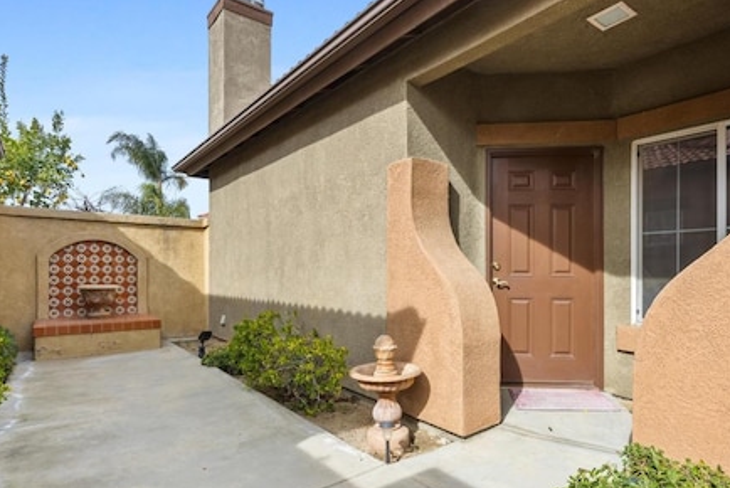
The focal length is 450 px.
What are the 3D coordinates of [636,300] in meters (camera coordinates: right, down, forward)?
(3.01, 0.62, 4.70)

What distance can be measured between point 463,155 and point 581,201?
1.50 metres

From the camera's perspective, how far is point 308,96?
19.8ft

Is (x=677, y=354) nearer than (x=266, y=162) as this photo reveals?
Yes

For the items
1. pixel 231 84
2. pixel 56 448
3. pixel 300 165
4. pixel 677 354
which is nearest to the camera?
pixel 677 354

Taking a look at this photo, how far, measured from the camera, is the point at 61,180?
17441 mm

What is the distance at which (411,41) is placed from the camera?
4.66m

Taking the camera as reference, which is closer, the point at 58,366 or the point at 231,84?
the point at 58,366

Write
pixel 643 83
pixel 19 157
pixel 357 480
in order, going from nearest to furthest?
pixel 357 480 < pixel 643 83 < pixel 19 157

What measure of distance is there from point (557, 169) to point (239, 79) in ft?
26.4

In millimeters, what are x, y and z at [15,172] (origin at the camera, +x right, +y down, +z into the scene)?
(-11671, -2333, 16433)

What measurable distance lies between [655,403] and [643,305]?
2.51m

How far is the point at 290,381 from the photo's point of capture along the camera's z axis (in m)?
5.16

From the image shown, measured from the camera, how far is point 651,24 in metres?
4.04

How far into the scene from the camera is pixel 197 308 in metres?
10.9

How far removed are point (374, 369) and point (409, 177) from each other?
187 centimetres

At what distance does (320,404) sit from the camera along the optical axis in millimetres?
4995

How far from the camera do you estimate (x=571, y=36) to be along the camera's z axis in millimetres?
4315

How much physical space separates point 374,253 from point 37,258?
7618 mm

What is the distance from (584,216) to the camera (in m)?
5.13

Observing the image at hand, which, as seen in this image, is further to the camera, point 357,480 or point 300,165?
point 300,165

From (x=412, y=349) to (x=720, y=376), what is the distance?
2.63 m

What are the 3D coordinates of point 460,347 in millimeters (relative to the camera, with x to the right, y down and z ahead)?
(854, 922, 3871)
